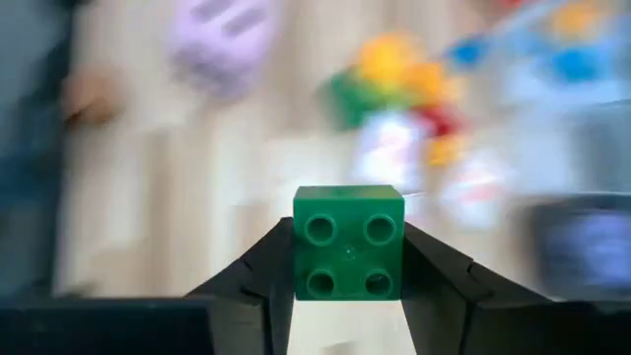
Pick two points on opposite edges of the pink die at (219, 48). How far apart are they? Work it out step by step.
True span: about 10.1 cm
Edge pixels: (172, 48), (267, 48)
Span in the image = 267 - 172 = 95 px
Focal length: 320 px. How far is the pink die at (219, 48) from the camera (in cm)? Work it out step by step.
Distance = focal length * true span / span in the image = 320 * 10.1 / 95 = 34.0 cm
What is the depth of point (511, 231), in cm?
44.5
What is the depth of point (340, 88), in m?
0.379
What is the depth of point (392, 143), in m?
0.381
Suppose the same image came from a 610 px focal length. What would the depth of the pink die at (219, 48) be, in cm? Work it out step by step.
Distance = focal length * true span / span in the image = 610 * 10.1 / 95 = 64.9 cm
